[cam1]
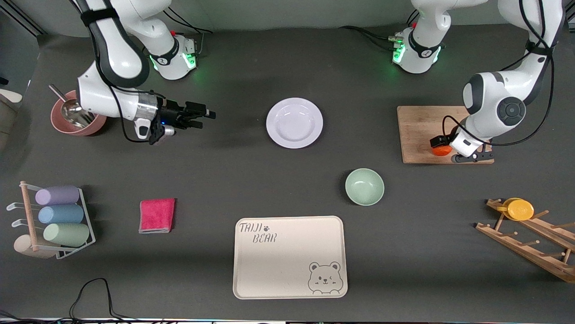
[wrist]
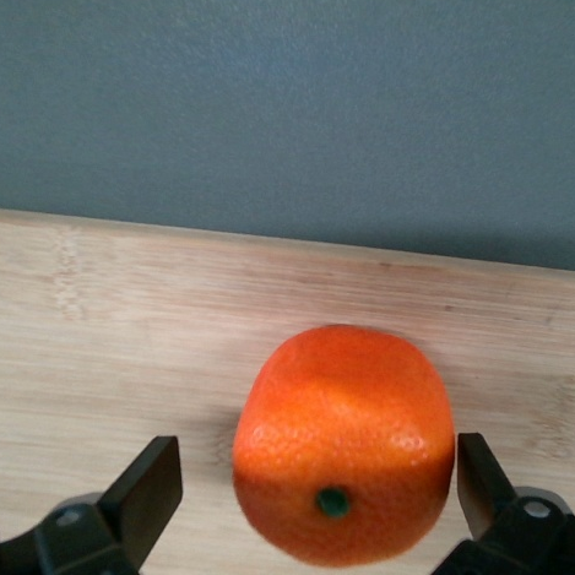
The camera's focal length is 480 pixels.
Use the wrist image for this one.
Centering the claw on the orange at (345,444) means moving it 0.4 inches right and 1.0 inches up.
